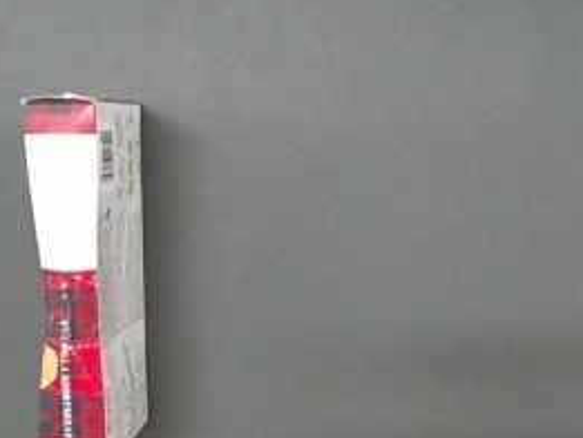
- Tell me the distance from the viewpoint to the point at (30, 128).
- It's 44.7 centimetres away.
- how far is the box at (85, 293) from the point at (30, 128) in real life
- About 8.7 centimetres apart.
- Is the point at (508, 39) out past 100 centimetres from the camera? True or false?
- False
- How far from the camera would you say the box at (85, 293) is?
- Maybe 45.3 centimetres.
